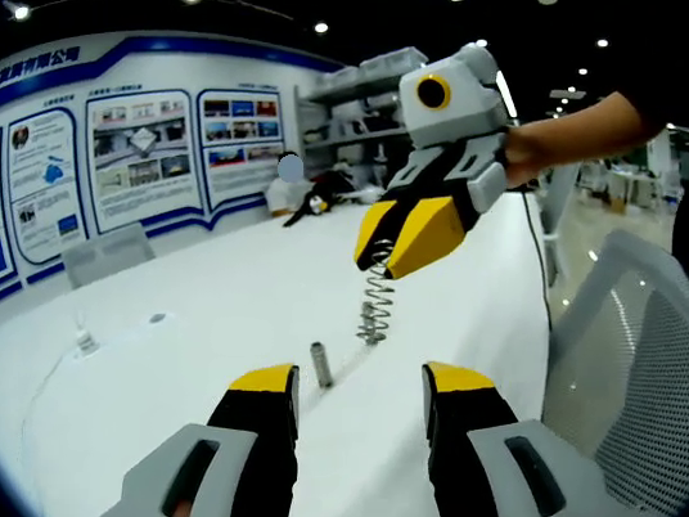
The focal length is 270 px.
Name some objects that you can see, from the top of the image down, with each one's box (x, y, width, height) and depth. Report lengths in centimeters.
- white plastic box: [360, 46, 68, 35], 204.2 cm
- white plastic box: [330, 67, 30, 23], 244.7 cm
- white plastic box: [314, 73, 20, 20], 265.1 cm
- small metal cylinder: [311, 342, 22, 46], 25.9 cm

